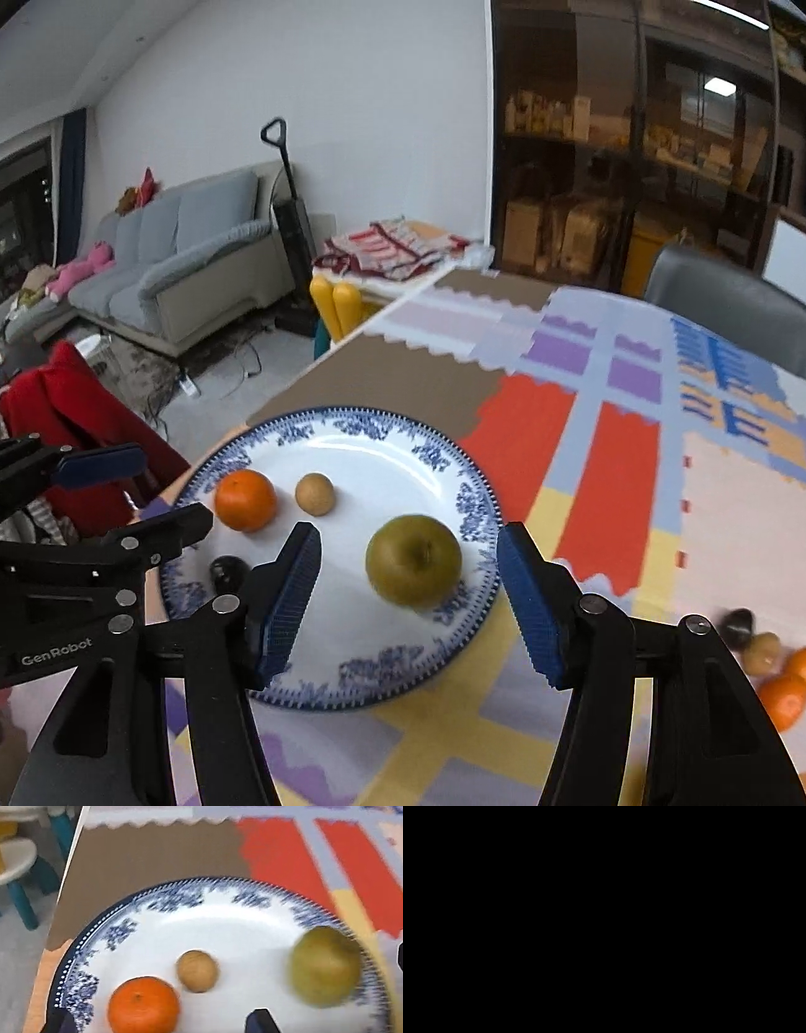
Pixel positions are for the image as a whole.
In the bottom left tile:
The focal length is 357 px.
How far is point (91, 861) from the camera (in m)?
0.33
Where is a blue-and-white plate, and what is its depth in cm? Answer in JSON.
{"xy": [106, 931], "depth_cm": 25.2}
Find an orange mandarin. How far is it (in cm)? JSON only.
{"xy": [144, 1011], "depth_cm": 18.1}
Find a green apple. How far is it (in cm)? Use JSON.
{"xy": [325, 966], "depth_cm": 18.5}
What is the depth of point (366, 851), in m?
0.32
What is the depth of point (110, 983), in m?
0.23
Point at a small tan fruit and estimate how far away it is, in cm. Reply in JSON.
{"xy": [197, 970], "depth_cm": 21.3}
